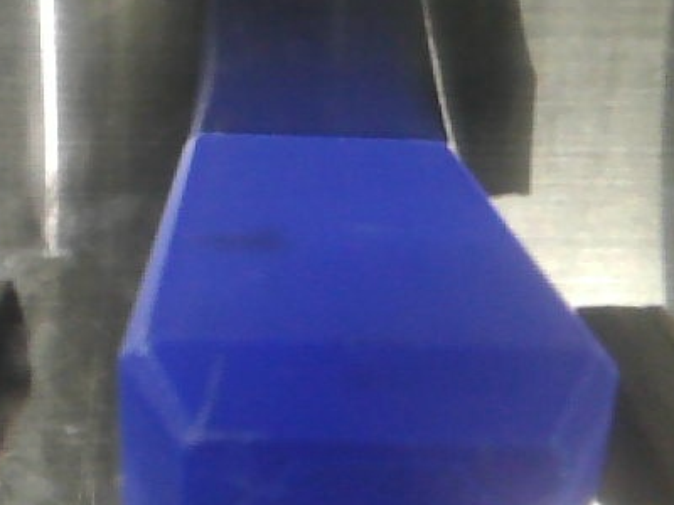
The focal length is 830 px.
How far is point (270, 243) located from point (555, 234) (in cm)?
6.7

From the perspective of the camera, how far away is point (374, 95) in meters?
0.13

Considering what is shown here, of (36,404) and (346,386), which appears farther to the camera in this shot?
(36,404)

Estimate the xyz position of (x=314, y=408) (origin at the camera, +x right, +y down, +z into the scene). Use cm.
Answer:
(-0.2, 1.3, 7.2)

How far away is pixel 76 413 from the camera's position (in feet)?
0.48

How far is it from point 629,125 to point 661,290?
0.03m

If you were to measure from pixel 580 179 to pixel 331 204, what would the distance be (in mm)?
55

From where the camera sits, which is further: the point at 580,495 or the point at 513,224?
the point at 513,224

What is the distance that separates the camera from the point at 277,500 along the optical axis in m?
0.07

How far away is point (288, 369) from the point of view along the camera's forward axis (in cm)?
7.3

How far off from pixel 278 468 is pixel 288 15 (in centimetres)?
7.6

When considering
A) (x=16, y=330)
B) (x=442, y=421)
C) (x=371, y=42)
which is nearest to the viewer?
(x=442, y=421)

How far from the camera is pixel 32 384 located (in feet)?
0.47

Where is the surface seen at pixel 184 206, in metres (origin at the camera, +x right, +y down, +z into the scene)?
(-0.019, -0.006, 0.101)

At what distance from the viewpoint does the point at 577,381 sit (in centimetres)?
7.6

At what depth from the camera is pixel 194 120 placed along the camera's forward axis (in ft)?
0.42

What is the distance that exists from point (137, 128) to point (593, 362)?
0.263 feet

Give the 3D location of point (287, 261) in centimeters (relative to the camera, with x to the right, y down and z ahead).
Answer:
(-0.5, 0.1, 8.9)

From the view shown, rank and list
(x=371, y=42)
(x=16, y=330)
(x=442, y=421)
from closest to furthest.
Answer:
(x=442, y=421), (x=16, y=330), (x=371, y=42)

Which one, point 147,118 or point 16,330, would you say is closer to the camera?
point 16,330

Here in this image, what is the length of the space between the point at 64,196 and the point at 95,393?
0.04 meters

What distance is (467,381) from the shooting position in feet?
0.25

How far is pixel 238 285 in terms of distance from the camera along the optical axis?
8.3 cm
